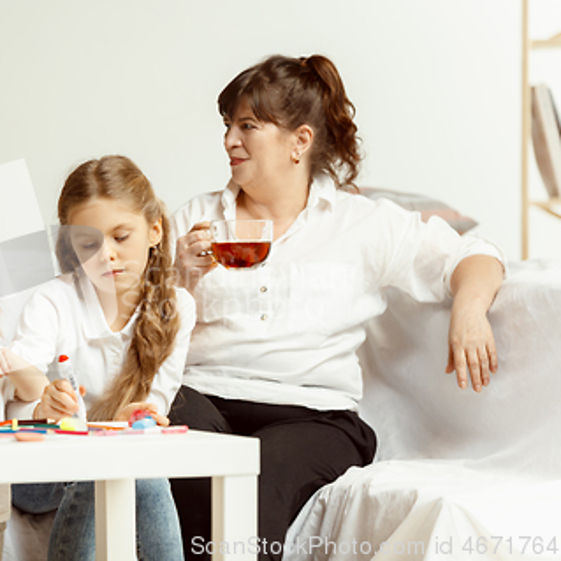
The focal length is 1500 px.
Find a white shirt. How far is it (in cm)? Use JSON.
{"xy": [312, 294], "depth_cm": 269.0}
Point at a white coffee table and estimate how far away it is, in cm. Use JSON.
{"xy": [18, 466], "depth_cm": 189.2}
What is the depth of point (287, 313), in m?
2.686
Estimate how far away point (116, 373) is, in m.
2.393
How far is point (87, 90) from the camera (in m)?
3.290
